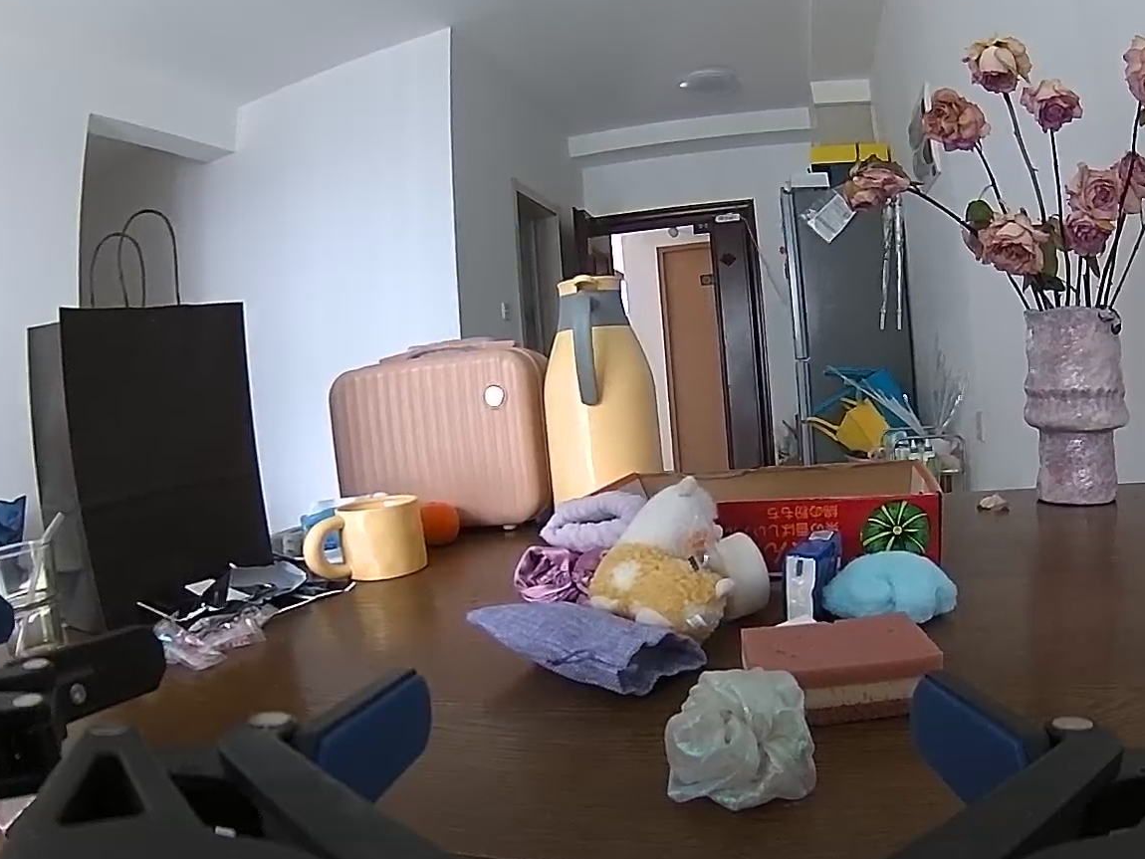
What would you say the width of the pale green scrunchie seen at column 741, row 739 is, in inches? 2.4
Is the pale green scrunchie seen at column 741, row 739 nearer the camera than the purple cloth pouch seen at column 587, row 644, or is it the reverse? pale green scrunchie
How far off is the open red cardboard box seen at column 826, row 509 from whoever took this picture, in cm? 60.4
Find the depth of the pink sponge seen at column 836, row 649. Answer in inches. 14.9
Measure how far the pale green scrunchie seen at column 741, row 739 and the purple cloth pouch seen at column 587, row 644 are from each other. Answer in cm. 16.2
